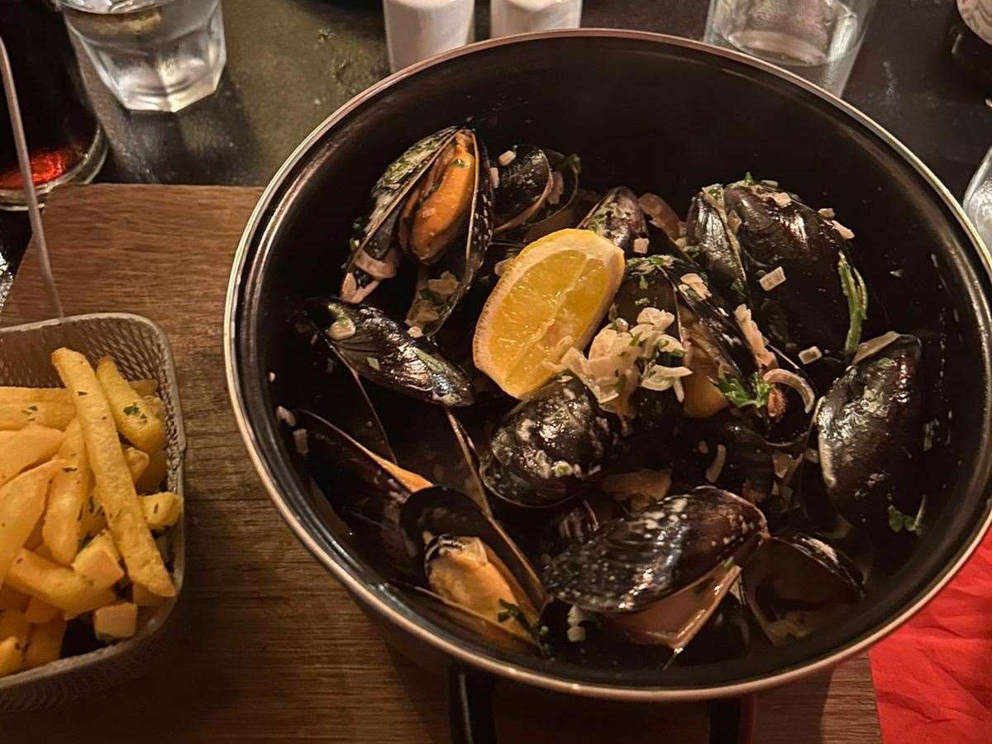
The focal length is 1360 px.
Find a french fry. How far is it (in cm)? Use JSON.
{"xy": [112, 475], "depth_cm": 35.9}
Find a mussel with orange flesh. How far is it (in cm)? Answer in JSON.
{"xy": [383, 218], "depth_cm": 38.3}
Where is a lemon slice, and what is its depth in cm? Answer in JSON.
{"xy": [546, 307], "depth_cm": 37.4}
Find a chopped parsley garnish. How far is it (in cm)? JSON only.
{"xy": [853, 302], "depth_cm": 37.6}
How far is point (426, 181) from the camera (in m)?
0.388
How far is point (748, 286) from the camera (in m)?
0.385
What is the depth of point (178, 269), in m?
0.470
